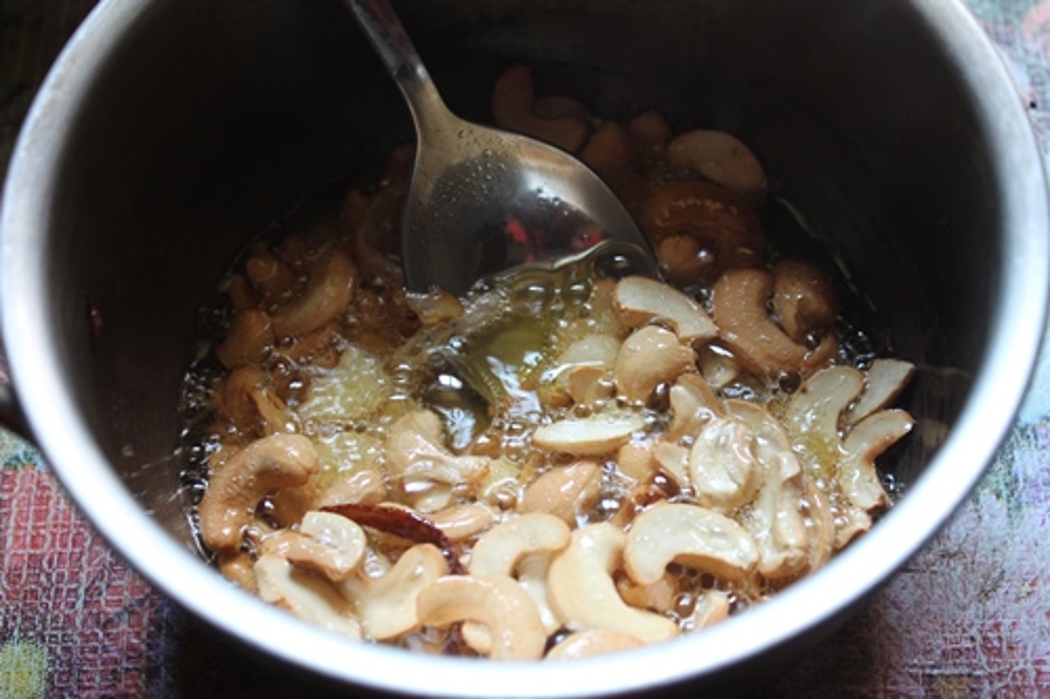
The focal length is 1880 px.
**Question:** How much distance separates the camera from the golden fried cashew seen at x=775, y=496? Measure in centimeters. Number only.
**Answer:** 33.7

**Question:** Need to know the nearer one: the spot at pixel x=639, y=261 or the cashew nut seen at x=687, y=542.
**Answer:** cashew nut seen at x=687, y=542

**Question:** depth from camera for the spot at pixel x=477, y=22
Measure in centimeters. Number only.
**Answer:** 38.1

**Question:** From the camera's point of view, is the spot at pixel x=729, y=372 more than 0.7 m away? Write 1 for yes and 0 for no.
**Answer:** 0

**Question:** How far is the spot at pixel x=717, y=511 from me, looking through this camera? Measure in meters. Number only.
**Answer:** 0.337

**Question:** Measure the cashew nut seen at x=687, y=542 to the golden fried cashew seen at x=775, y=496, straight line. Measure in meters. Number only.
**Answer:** 0.021

